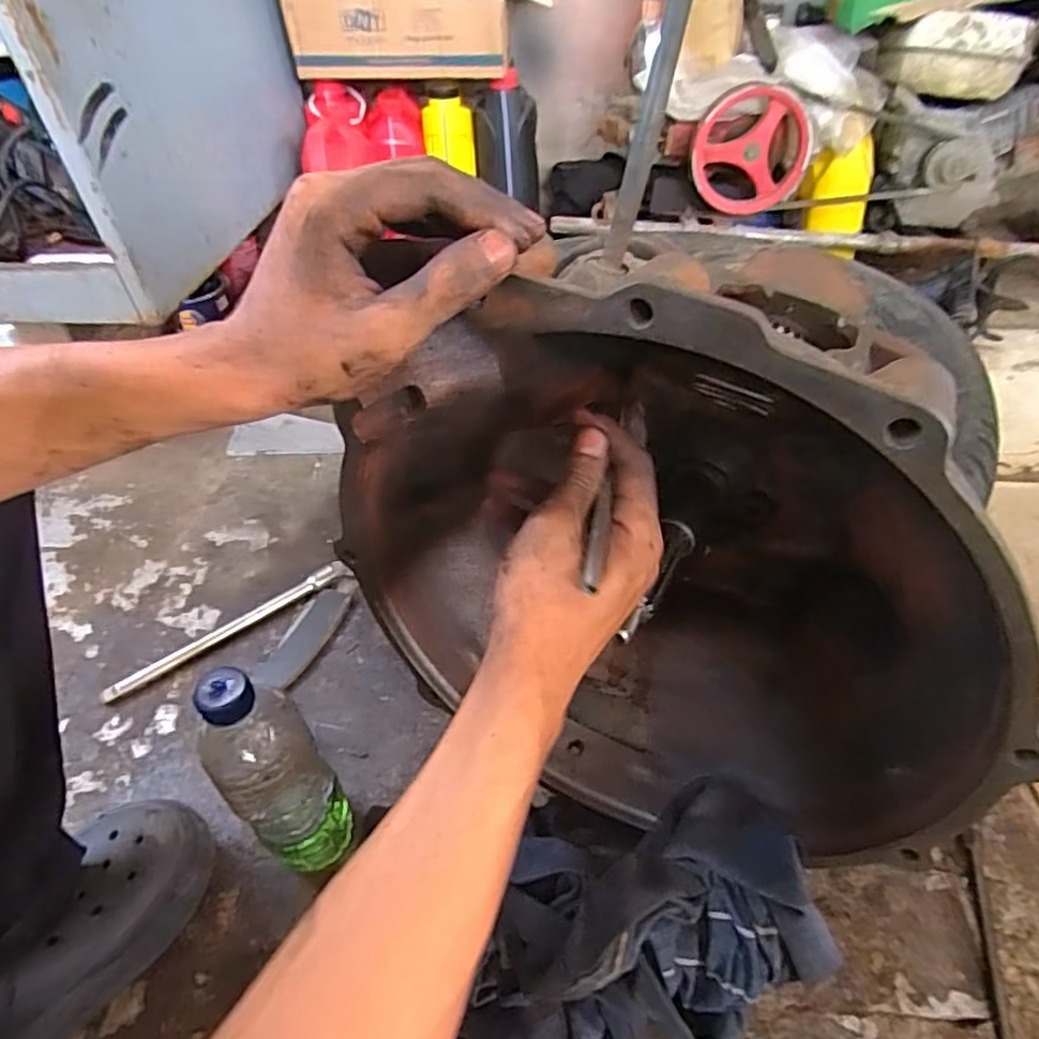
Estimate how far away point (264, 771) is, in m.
0.439
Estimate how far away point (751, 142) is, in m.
1.046
